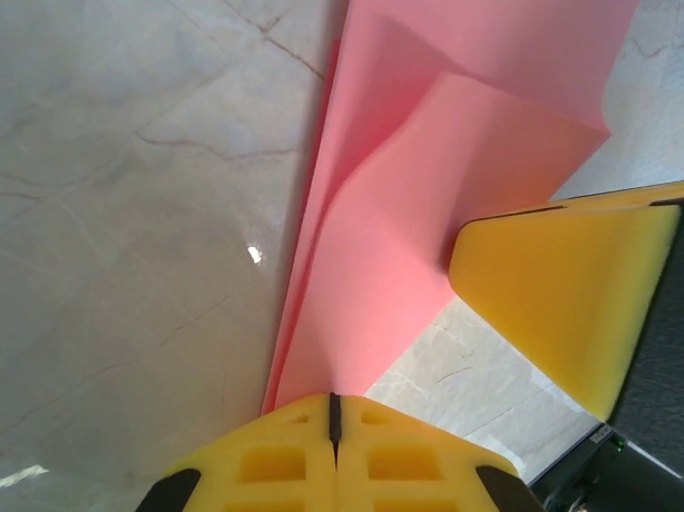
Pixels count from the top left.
1. please estimate depth for the surface at (572,267)
around 73 mm
2. Report the depth value at the surface at (593,433).
around 349 mm
3. Now determine: the surface at (439,434) or the surface at (82,21), which is farther from the camera?
the surface at (439,434)
4. closer one? the surface at (668,27) / the surface at (626,157)
the surface at (668,27)
5. Give me the range from the camera to the surface at (396,102).
around 77 mm
